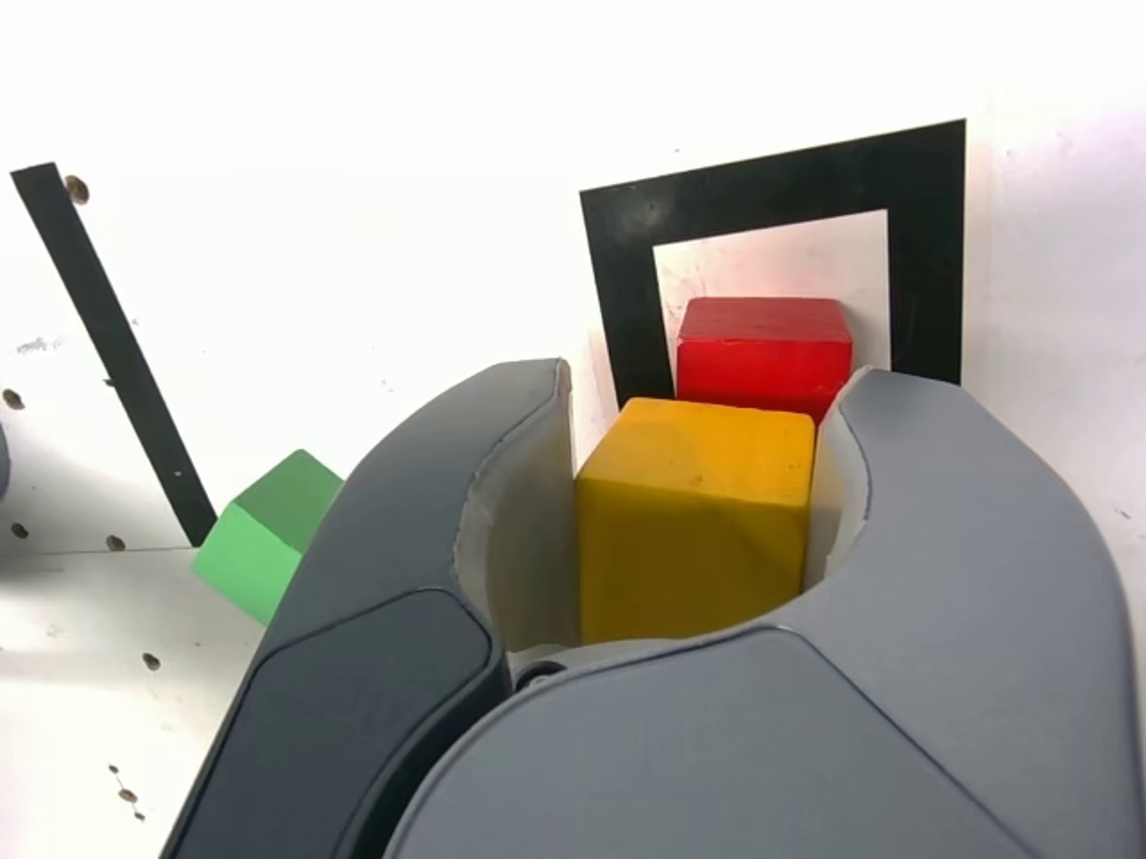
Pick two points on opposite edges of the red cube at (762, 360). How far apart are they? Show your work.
Physical size: about 4.0 cm
Edge pixels: (675, 360), (853, 360)
Size in the image = 853 - 675 = 178 px
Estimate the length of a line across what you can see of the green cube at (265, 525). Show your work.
Physical size: about 5.6 cm
Edge pixels: (227, 599), (304, 451)
Size in the image = sqrt((304 - 227)^2 + (599 - 451)^2) = 167 px
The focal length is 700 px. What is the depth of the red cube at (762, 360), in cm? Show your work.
Distance = focal length * physical size / size in the image = 700 * 4.0 / 178 = 15.7 cm
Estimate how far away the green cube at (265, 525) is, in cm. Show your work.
Distance = focal length * physical size / size in the image = 700 * 5.6 / 167 = 23.5 cm
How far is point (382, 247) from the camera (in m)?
0.215
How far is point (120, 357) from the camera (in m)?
0.255
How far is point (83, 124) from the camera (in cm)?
22.0
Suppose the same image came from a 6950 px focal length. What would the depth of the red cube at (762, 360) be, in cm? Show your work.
Distance = focal length * physical size / size in the image = 6950 * 4.0 / 178 = 156.2 cm
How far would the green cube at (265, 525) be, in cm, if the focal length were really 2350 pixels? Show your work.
Distance = focal length * physical size / size in the image = 2350 * 5.6 / 167 = 78.8 cm
